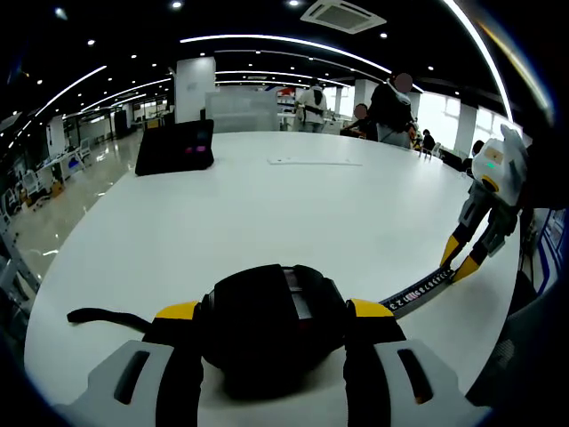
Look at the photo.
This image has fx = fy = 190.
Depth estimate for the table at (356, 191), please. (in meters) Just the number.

0.385

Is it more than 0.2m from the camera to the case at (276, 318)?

Nope

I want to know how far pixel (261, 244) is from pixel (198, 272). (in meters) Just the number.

0.085

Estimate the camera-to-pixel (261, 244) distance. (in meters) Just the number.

0.232

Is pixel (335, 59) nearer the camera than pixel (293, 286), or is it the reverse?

pixel (293, 286)

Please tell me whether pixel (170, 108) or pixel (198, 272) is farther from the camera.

pixel (170, 108)

